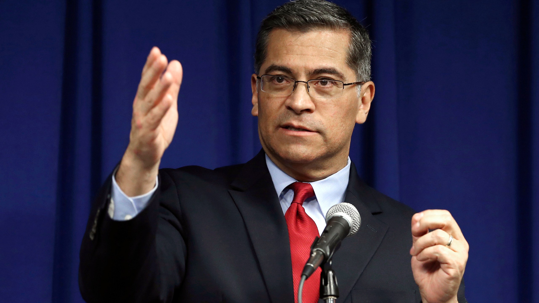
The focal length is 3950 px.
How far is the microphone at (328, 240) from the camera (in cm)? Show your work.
Edge pixels: (302, 273), (360, 217)
Actual size across the view: about 10.7 cm
Size in the image = sqrt((360 - 302)^2 + (273 - 217)^2) = 81 px
Distance = focal length * actual size / size in the image = 3950 * 10.7 / 81 = 521.8 cm
